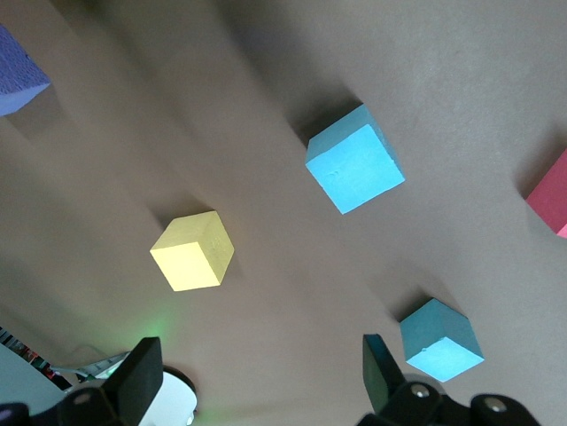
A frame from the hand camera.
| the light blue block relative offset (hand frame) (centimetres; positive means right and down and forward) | (18.1, 10.1, 19.5) |
